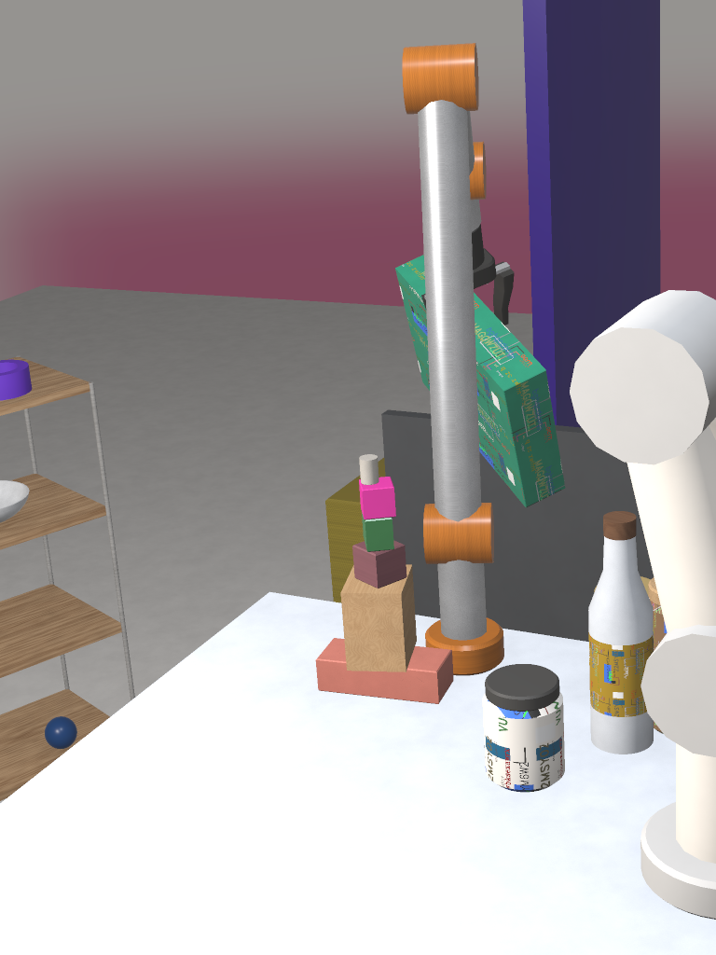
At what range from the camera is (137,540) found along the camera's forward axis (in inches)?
171.58

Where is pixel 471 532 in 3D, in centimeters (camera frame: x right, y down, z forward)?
(11.6, 5.6, 161.2)

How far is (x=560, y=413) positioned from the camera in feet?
10.30

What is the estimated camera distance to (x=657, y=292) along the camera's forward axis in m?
3.64

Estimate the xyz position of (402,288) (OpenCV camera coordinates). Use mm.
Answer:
(57, -245, 2033)

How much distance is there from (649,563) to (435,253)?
0.66 meters

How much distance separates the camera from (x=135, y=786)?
149.5 centimetres

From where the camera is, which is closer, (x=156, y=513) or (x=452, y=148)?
(x=452, y=148)

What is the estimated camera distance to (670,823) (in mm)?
1313

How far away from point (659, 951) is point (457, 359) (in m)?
0.62

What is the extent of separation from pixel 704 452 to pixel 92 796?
68.3 cm

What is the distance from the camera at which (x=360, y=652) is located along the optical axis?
1.60 meters

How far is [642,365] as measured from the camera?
112.3 centimetres

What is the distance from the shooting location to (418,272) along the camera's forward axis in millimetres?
2002

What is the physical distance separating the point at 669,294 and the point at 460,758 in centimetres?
52.8

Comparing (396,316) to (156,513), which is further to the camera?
(396,316)

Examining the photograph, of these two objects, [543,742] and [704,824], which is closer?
[704,824]
